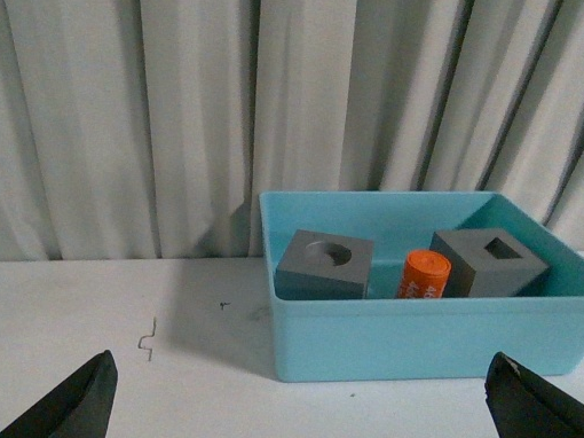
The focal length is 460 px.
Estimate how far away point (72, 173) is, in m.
0.550
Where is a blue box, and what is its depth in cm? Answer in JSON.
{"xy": [417, 349], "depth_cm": 41.6}
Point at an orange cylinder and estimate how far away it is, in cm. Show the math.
Pixel: (427, 268)
Edges: (404, 271), (446, 282)
Span in pixels = √((446 − 404)² + (282 − 271)²) = 43 px
Physical span ≈ 4.1 cm
Distance from the camera = focal length × physical span / span in pixels = 460 × 4.1 / 43 = 43.9 cm
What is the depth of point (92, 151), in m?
0.537
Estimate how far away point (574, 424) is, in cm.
7.6
